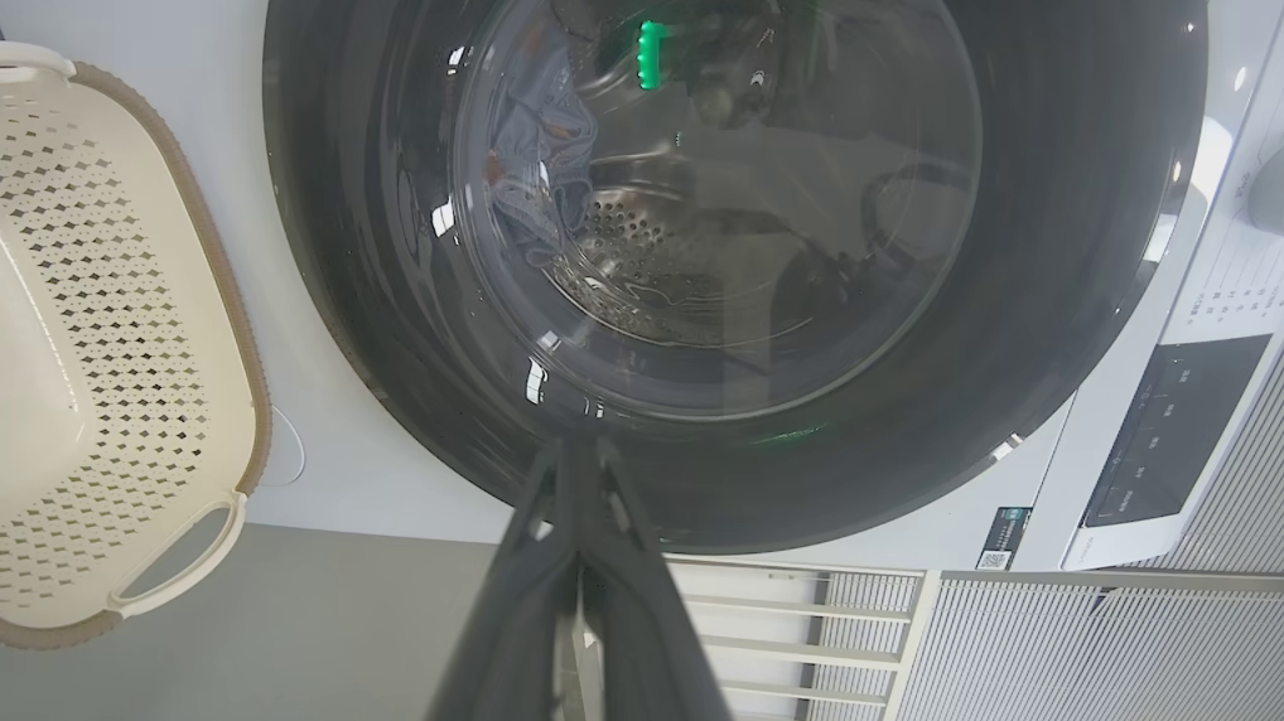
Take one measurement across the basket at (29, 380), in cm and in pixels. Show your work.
Actual size ≈ 29.6 cm
Edge pixels: (29, 46), (29, 647)
Apparent size = 647 - 46 = 601 px
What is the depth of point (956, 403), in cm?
34.7
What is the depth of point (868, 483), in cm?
37.3
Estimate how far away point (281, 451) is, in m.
0.507
